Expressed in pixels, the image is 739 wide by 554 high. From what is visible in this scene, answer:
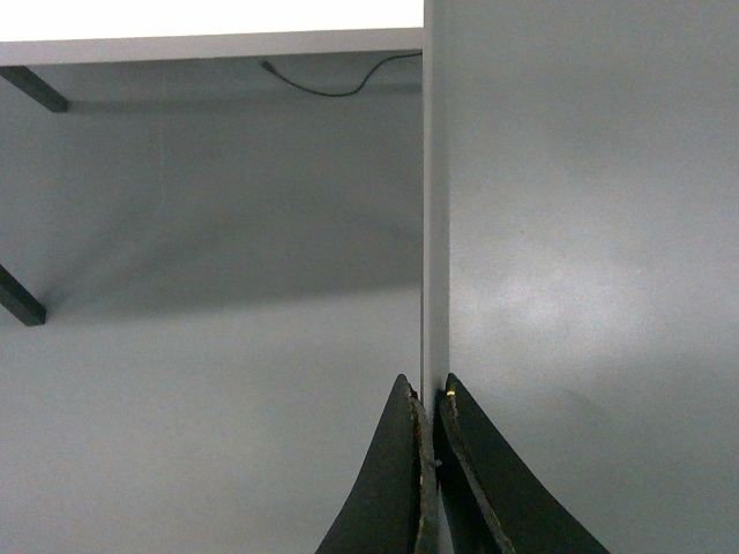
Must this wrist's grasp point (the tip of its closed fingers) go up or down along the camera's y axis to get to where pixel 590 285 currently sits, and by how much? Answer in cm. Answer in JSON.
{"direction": "up", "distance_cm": 2.3}

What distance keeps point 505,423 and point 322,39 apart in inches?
12.52

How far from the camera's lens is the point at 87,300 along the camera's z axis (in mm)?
981

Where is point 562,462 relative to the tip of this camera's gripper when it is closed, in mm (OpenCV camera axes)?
(32, 17, 4)

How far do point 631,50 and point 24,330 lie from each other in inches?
45.82

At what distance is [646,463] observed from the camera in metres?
0.105

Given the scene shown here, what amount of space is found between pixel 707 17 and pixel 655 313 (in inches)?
3.74

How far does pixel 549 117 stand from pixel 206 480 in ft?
3.113

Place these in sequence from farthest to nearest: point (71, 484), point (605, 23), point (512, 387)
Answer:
point (71, 484), point (605, 23), point (512, 387)

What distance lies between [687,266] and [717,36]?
7.6cm

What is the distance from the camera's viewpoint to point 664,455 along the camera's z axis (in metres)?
0.106

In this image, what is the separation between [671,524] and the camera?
10.3cm

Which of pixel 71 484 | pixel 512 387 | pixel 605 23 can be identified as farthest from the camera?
pixel 71 484

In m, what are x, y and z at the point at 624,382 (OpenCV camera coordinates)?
(0.057, 0.023, 0.110)

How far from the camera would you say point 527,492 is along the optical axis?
0.219 feet

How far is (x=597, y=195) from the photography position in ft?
0.398

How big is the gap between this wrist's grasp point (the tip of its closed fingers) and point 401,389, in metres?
0.014

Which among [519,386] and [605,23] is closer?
[519,386]

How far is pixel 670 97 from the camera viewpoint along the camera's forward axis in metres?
0.129

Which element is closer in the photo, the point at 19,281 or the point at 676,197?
the point at 676,197

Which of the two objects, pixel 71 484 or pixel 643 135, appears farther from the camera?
pixel 71 484

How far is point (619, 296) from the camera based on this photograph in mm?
115

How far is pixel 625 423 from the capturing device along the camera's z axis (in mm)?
107

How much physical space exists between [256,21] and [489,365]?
323mm

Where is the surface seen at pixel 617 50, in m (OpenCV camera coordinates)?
(0.066, -0.067, 0.131)

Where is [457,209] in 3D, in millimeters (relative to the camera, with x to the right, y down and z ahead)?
(19, -20, 119)

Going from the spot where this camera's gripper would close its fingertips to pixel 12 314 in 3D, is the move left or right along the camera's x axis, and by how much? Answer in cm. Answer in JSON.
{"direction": "left", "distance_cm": 78.0}
